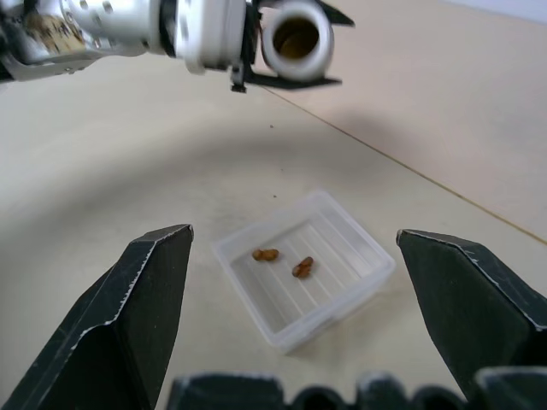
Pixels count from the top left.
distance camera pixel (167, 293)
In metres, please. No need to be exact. 0.08 metres
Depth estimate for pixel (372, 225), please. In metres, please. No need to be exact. 0.29 metres
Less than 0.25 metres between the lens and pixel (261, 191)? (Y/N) N
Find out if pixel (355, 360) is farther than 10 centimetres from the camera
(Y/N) Y
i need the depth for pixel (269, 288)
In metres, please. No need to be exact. 0.26 metres
